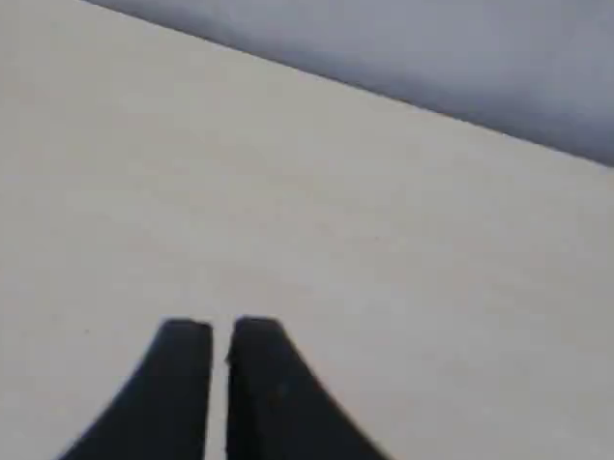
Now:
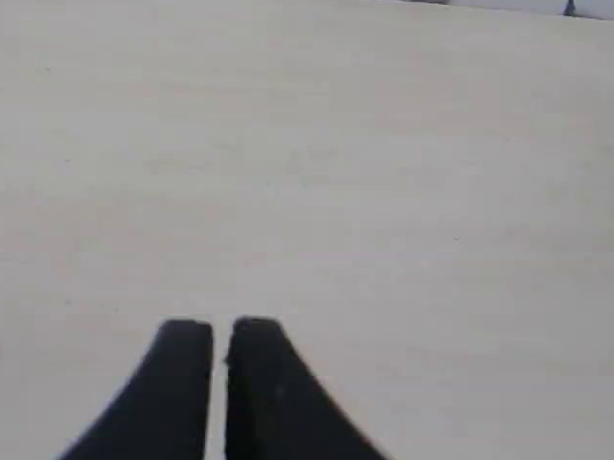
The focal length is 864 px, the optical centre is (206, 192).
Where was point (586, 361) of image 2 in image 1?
out of view
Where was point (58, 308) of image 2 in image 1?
out of view
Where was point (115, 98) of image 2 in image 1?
[425, 292]
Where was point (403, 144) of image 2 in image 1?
out of view
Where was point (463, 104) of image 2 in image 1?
out of view
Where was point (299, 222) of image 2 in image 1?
out of view
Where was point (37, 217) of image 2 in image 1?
hidden
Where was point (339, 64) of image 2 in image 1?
out of view
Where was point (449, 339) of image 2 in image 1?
out of view
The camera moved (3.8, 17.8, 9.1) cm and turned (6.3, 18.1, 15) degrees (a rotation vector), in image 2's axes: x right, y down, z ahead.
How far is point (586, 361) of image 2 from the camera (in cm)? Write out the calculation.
Same point in image 1: out of view, so can't triangulate
Depth by eye: about 39.0 cm
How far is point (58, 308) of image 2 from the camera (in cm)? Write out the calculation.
Same point in image 1: out of view, so can't triangulate
Depth by eye: about 37.1 cm
